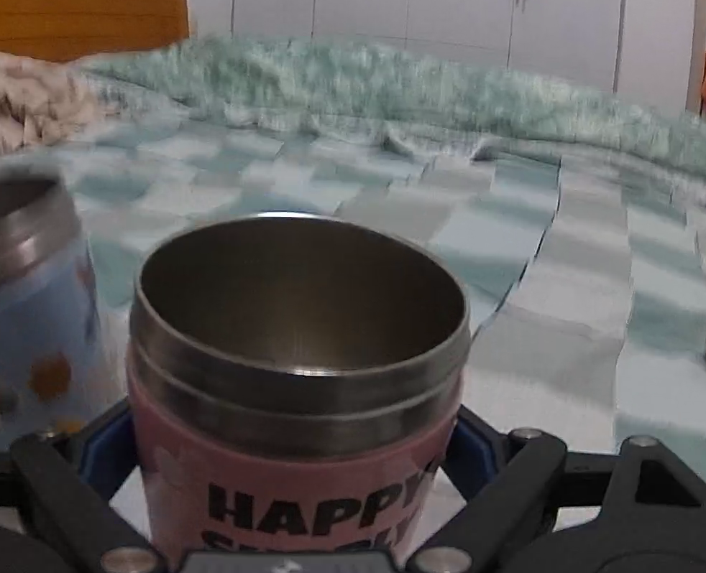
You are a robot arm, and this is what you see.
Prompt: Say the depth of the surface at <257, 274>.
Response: 140 millimetres.

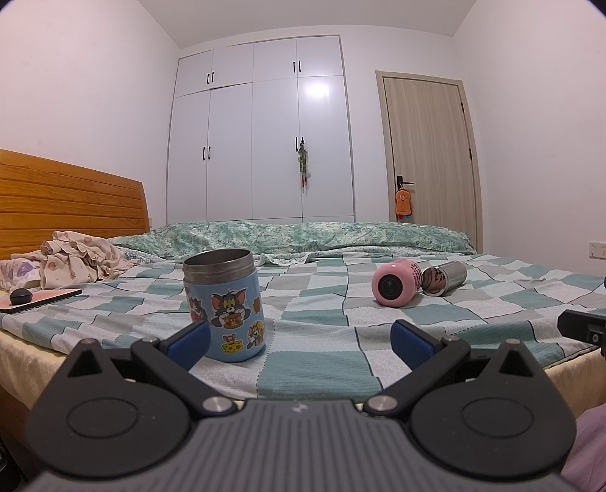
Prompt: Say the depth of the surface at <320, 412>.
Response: 58 millimetres.

